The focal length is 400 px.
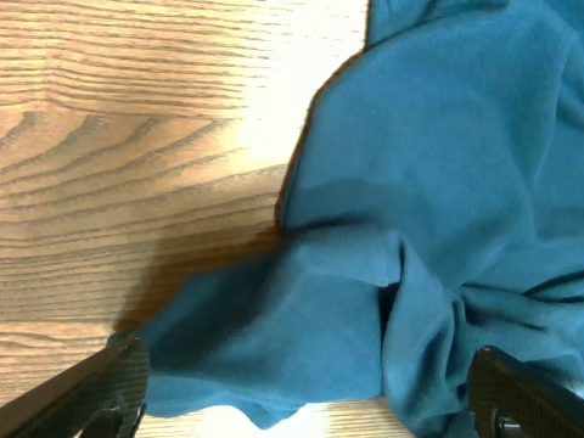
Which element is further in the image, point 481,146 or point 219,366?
point 481,146

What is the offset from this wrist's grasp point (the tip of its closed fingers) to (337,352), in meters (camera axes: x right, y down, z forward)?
(0.022, 0.042, 0.128)

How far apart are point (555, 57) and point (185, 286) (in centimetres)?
24.9

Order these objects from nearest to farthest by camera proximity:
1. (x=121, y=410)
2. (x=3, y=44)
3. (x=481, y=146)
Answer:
(x=121, y=410)
(x=3, y=44)
(x=481, y=146)

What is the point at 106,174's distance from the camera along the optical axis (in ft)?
0.735

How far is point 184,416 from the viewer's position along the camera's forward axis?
0.271 meters

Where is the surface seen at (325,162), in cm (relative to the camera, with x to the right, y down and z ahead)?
(2.0, -3.3, 22.8)

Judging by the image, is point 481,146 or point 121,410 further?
point 481,146

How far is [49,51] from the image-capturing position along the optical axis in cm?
20.5

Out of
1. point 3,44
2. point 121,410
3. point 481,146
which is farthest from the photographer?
point 481,146

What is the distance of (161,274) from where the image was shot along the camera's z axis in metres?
0.243

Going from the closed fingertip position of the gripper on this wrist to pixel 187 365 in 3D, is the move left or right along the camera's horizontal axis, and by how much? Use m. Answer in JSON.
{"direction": "left", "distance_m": 0.058}

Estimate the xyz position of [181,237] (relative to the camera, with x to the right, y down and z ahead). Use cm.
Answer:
(-6.5, 1.1, 23.9)

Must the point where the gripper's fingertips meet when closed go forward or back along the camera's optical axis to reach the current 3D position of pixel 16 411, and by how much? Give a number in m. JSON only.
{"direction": "back", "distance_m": 0.034}

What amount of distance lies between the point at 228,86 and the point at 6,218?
0.142 metres

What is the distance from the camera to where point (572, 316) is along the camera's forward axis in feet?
0.871

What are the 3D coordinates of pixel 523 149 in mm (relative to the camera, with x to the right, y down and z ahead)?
(147, -44, 243)

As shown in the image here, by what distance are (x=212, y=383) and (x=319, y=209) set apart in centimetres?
11.4

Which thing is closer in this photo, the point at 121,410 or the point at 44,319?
the point at 121,410

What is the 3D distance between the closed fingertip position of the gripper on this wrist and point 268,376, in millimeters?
127

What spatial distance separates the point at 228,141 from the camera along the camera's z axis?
0.746 ft

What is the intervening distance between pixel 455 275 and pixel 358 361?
89mm

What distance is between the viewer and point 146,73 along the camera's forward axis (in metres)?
0.213

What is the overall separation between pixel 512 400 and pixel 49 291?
24.6 centimetres

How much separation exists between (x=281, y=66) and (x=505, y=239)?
18.0cm

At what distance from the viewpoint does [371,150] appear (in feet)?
0.755

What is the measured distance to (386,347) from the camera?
23.2 cm
